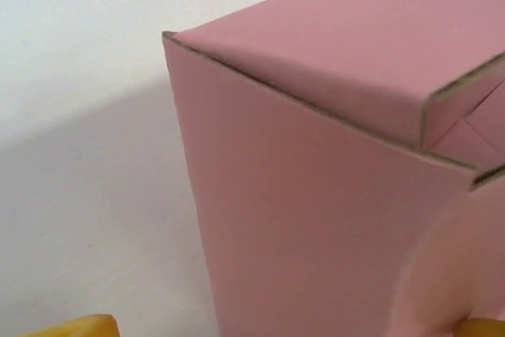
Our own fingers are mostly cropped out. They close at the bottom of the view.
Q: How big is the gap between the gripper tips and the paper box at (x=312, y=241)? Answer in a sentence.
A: The gap between the jaw tips and the paper box at (x=312, y=241) is about 32 mm.
